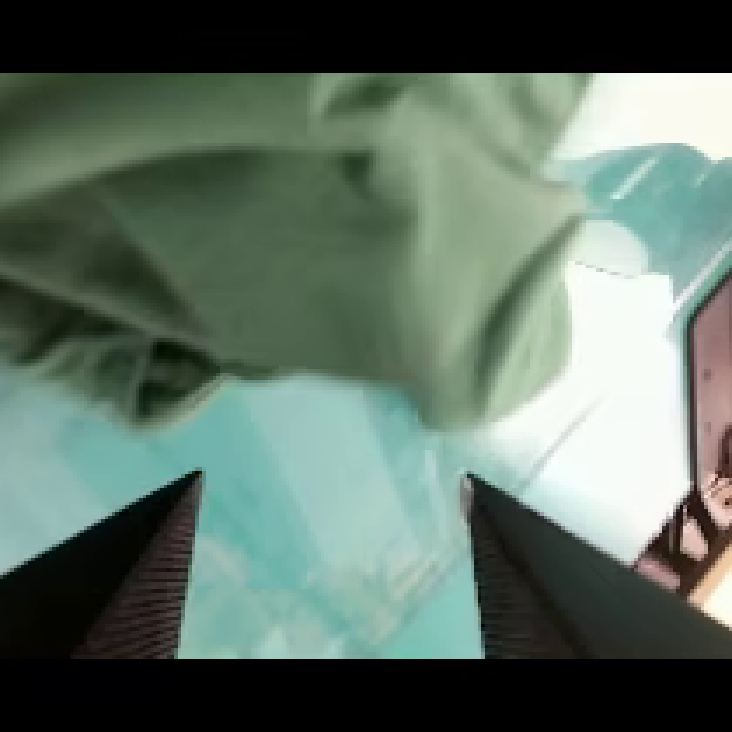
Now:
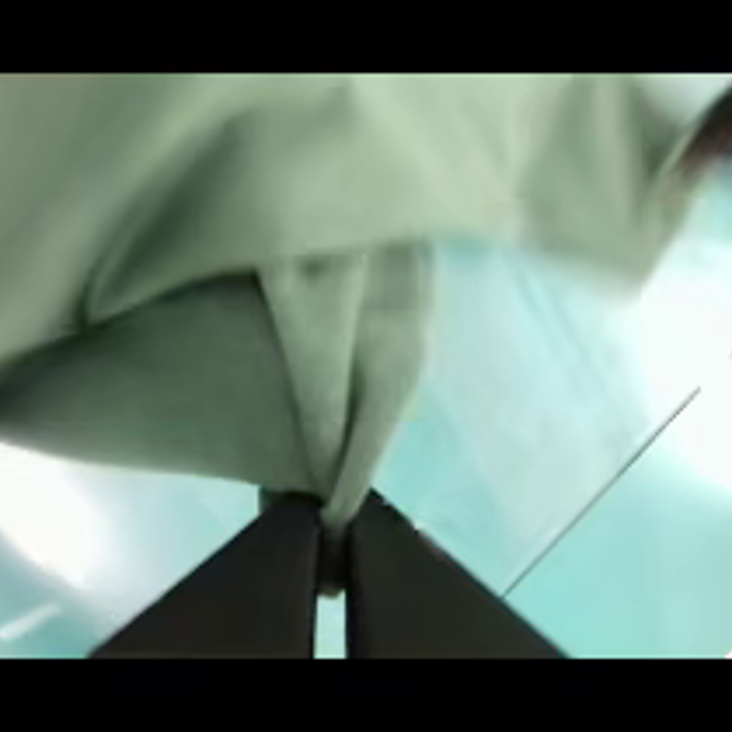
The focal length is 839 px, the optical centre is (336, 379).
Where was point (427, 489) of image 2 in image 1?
[311, 524]
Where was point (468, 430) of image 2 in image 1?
[367, 454]
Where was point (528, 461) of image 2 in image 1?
[419, 487]
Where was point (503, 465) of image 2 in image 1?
[395, 492]
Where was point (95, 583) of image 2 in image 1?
out of view
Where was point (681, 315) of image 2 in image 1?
[585, 327]
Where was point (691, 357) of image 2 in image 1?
[584, 372]
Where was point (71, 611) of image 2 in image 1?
out of view
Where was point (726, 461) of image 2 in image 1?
[590, 479]
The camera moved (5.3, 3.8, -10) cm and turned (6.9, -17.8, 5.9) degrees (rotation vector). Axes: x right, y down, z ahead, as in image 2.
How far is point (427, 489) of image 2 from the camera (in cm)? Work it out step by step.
Same point in image 1: (311, 524)
Lens distortion: small
Corrected for the turn = (311, 524) rotated by (-6.9, 17.8, -5.9) degrees = (603, 628)
Parallax in x = 603 - 427 = 176 px
Pixels from centre = 603 - 336 = 267 px
Depth = (focal length * move right - pixels from centre * move ahead) / parallax = (839 * 5.3 - 267 * (-10)) / 176 = (4446.7 - (-2670)) / 176 = 7116.7 / 176 = 40.4 cm
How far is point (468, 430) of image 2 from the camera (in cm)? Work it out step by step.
Same point in image 1: (367, 454)
Lens distortion: small
Corrected for the turn = (367, 454) rotated by (-6.9, 17.8, -5.9) degrees = (657, 548)
Parallax in x = 657 - 468 = 189 px
Pixels from centre = 657 - 336 = 321 px
Depth = (focal length * move right - pixels from centre * move ahead) / parallax = (839 * 5.3 - 321 * (-10)) / 189 = (4446.7 - (-3210)) / 189 = 7656.7 / 189 = 40.5 cm
